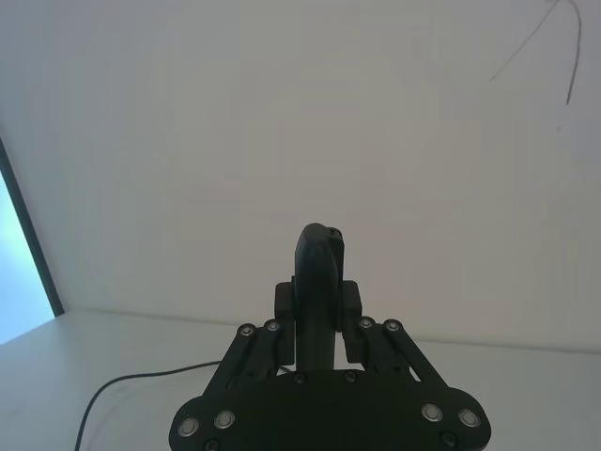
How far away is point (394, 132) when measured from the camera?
0.483 m

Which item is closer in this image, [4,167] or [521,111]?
[521,111]

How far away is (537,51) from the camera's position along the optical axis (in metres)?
0.406

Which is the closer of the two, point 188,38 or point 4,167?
point 188,38

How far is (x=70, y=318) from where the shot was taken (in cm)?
78.4

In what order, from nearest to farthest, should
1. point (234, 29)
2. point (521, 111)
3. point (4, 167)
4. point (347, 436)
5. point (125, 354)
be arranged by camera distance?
point (347, 436), point (521, 111), point (234, 29), point (125, 354), point (4, 167)

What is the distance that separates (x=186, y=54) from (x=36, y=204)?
514mm

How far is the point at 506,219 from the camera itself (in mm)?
471

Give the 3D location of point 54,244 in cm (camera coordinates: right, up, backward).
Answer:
(-55.3, -4.3, -81.7)

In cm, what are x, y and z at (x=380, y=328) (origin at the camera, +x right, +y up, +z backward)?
(3.1, -4.1, -14.7)

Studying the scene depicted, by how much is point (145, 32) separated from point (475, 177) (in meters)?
0.523

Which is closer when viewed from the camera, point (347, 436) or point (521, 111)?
point (347, 436)

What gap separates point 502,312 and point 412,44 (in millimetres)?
378

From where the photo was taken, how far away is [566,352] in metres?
0.476

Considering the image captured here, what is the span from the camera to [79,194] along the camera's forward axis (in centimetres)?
73.1

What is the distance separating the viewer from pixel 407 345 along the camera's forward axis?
139mm

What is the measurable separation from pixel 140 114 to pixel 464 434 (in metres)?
0.651

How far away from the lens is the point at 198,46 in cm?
53.5

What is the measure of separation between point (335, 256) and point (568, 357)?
0.476m

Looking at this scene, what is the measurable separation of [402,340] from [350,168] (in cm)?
39.9

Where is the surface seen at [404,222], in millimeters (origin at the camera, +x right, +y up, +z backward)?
(143, 5, -519)

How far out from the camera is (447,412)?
101 millimetres

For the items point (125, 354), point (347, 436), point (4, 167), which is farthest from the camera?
point (4, 167)
